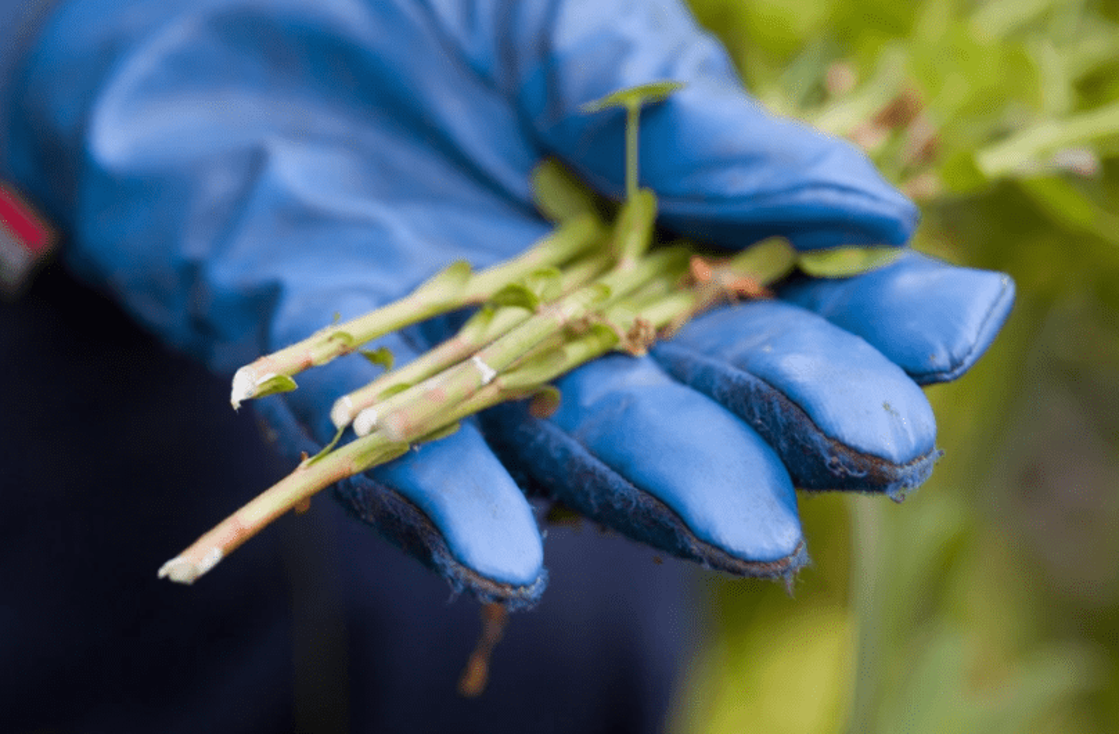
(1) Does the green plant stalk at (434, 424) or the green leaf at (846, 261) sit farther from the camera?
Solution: green leaf
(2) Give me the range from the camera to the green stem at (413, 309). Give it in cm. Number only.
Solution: 19.6
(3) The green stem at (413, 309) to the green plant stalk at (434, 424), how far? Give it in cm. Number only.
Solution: 2.6
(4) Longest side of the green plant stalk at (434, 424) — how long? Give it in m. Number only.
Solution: 0.118
